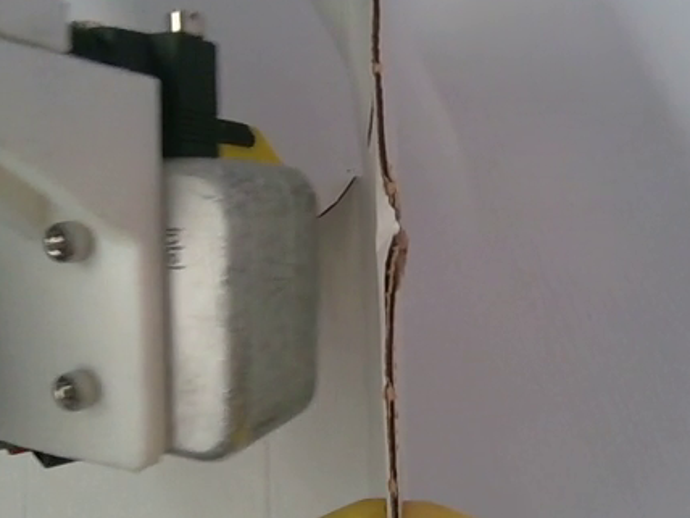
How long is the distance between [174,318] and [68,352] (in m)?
0.021

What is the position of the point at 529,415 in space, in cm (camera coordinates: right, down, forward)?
(7.8, 6.6, 25.8)

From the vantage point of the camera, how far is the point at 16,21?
8.6 centimetres

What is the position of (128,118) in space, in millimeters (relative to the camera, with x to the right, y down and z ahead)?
(-30, -19, 90)

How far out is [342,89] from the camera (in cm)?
30.3

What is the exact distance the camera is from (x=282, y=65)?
1.010ft

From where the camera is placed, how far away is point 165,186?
0.308ft

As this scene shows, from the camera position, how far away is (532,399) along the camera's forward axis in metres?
0.259

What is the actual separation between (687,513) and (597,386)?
6.1cm

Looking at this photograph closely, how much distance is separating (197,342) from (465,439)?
7.51 inches

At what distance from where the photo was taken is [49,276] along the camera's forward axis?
10.1cm

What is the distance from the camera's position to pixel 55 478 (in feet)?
0.891

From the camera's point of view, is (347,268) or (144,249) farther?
(347,268)

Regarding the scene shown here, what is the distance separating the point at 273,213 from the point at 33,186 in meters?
0.033

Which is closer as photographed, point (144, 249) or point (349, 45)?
point (144, 249)

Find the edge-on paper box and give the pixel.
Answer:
(384,367)

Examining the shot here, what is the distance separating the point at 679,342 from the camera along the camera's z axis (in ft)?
0.842

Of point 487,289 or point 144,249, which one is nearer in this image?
point 144,249
